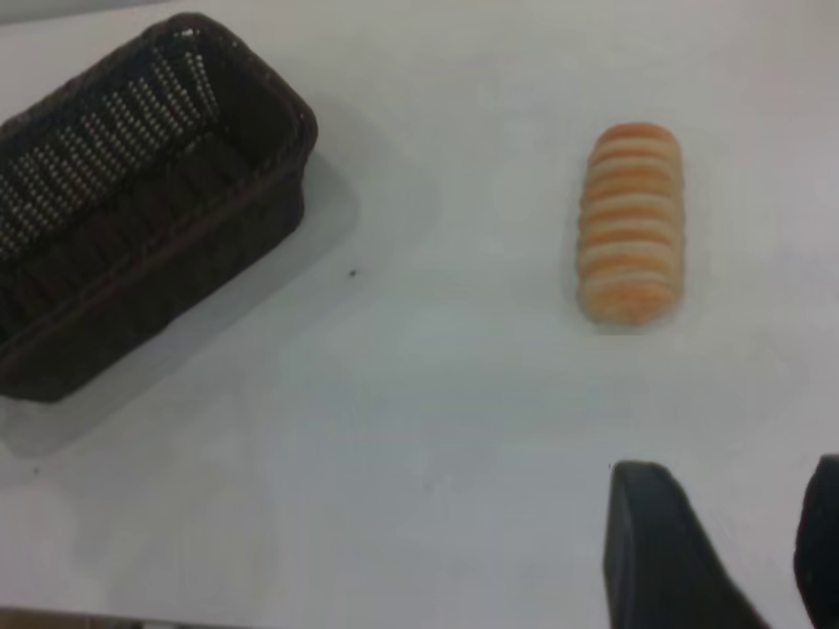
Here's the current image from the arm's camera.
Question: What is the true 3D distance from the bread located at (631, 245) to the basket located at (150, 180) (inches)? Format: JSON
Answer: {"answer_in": 14.0}

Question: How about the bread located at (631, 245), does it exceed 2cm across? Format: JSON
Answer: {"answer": true}

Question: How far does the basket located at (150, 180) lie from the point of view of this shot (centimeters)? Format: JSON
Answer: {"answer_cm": 60.0}

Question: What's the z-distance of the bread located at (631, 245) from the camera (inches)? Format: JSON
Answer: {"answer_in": 18.7}

